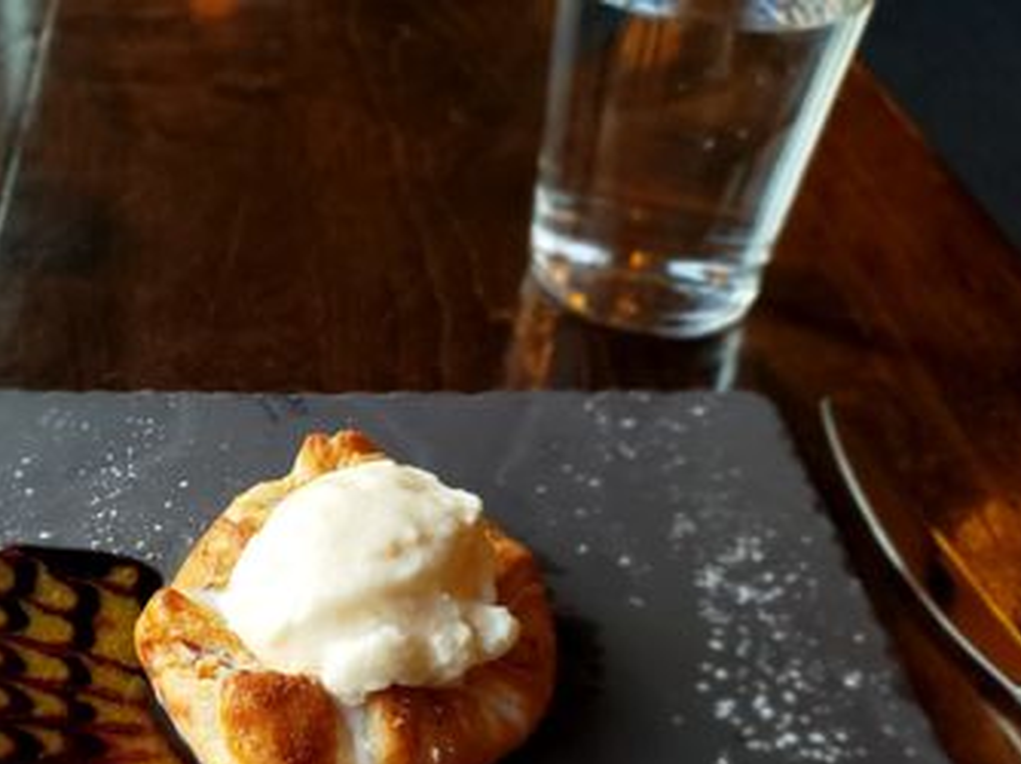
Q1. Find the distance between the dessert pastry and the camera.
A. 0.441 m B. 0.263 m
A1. A

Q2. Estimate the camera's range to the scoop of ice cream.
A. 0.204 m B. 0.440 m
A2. B

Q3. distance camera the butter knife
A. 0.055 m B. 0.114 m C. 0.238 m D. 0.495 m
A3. D

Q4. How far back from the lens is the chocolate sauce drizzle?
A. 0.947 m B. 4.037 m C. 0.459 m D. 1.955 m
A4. C

